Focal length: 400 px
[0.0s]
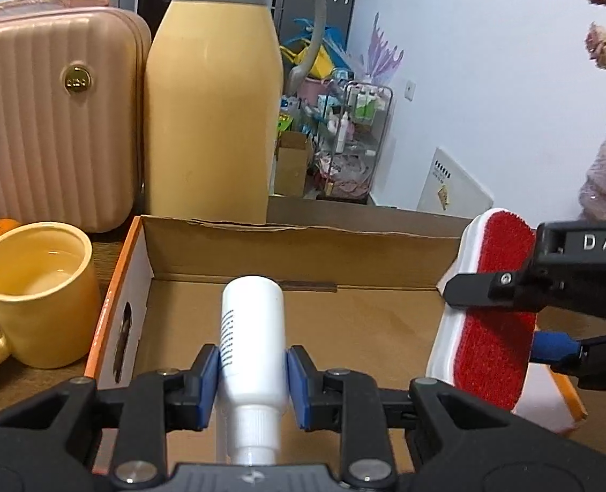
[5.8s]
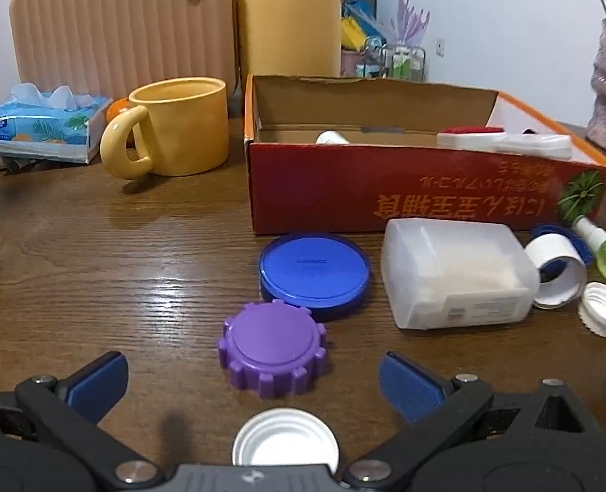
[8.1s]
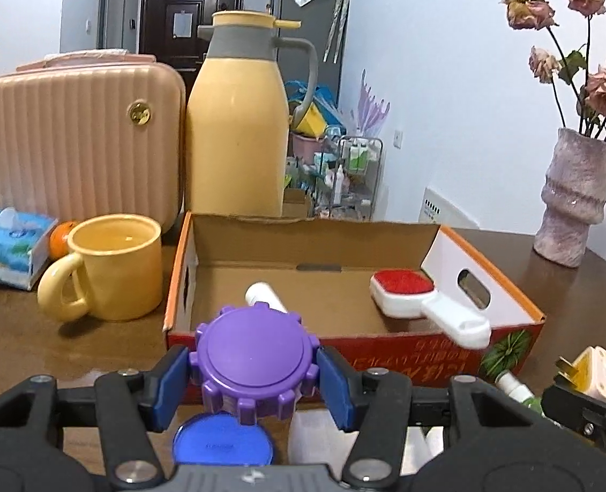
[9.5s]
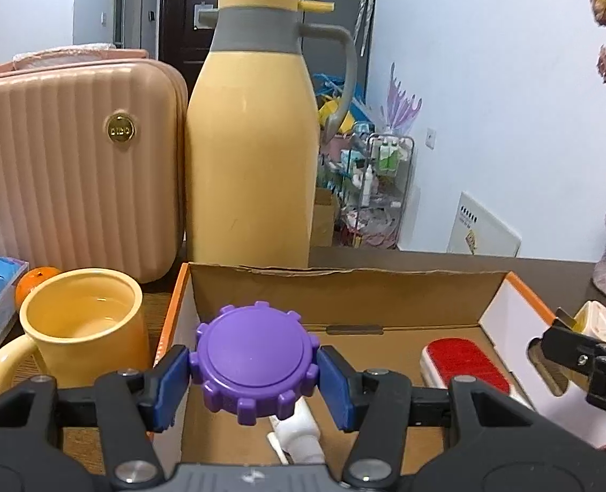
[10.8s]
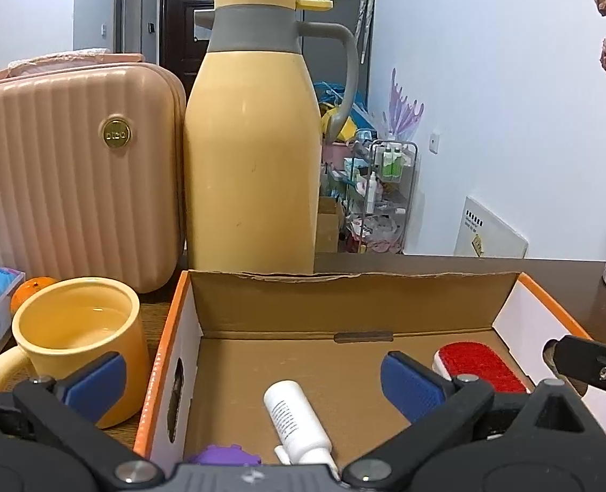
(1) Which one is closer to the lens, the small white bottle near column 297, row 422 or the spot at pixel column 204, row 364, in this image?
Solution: the small white bottle near column 297, row 422
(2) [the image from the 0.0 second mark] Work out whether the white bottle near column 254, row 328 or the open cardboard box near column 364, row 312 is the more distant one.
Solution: the open cardboard box
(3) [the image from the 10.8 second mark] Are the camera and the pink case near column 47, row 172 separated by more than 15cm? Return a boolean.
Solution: true
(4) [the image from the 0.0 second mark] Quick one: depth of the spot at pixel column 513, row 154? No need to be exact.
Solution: 105cm
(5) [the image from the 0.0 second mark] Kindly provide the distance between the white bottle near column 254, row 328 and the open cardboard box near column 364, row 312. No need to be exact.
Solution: 24cm
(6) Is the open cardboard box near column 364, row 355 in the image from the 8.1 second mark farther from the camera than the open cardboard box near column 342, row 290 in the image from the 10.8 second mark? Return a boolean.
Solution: false
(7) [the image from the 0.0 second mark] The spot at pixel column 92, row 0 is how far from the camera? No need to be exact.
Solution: 31cm
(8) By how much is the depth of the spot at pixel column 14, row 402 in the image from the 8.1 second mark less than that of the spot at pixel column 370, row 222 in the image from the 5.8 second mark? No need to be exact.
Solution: 21cm
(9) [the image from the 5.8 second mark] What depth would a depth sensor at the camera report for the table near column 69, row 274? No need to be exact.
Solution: 24cm
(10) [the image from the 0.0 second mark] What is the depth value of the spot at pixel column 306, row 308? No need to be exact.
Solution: 37cm
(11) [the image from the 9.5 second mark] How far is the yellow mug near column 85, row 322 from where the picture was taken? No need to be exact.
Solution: 29cm
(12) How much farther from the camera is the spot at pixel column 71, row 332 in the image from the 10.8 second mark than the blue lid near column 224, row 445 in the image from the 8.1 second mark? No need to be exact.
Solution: 4cm
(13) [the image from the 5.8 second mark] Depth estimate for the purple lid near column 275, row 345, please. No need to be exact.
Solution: 18cm
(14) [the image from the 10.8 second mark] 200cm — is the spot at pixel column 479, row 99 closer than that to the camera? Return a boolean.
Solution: true
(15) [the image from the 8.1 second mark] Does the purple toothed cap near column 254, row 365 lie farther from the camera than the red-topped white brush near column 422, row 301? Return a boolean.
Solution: false
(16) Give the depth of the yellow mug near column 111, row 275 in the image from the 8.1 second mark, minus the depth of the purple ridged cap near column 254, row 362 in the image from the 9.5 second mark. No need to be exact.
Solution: 19cm
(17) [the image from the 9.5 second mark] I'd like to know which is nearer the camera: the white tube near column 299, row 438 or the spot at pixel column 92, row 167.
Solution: the white tube near column 299, row 438
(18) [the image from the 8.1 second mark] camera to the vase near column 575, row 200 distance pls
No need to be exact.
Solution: 58cm
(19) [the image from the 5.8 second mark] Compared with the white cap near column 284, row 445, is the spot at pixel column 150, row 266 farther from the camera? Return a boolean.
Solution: true
